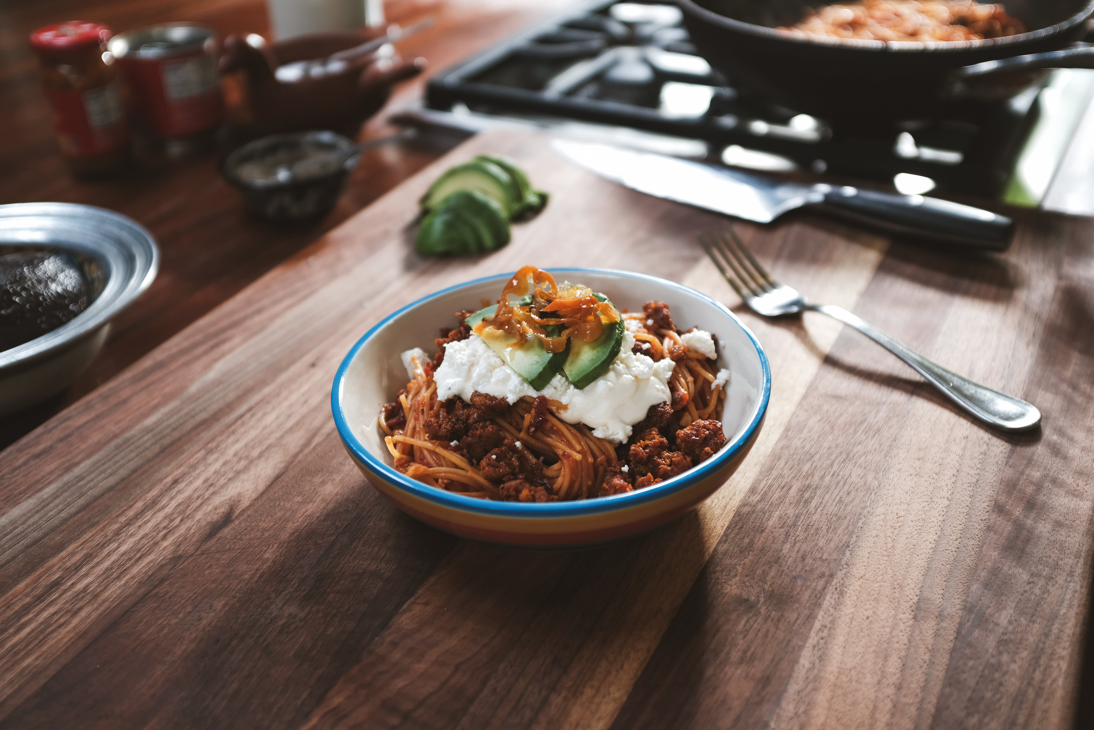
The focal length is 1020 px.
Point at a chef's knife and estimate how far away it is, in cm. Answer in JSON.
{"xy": [790, 195], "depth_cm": 58.2}
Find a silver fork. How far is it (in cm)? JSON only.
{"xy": [794, 303], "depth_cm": 50.2}
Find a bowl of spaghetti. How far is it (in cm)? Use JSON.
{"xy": [551, 407], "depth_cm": 39.2}
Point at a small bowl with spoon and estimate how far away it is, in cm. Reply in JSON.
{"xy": [298, 171], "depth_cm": 61.7}
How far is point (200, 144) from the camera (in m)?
0.704
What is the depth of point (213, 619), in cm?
36.8
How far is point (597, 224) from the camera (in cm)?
57.6
